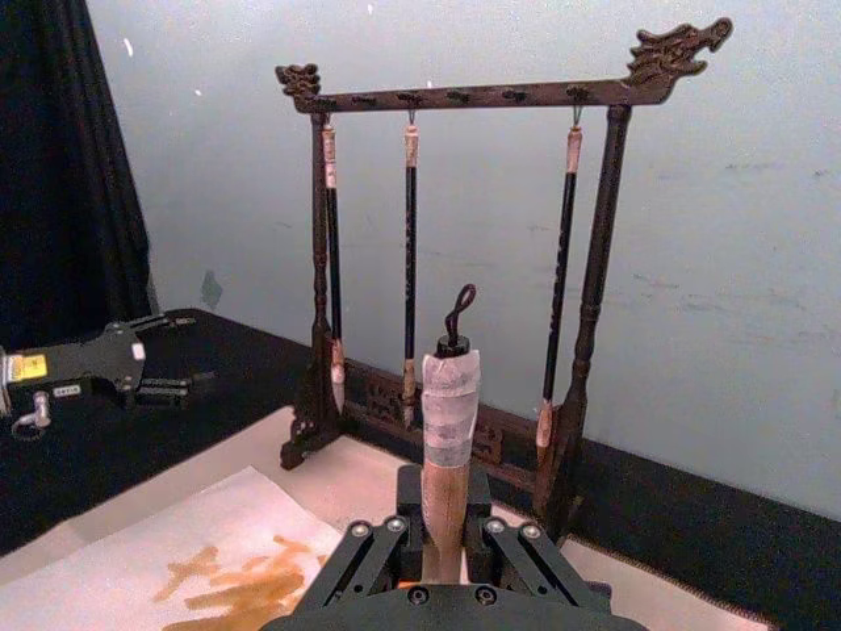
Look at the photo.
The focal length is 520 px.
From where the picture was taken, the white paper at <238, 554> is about 0.406 m away.
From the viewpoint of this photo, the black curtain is 0.942 m away.
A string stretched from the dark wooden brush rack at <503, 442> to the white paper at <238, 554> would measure 0.234 m.
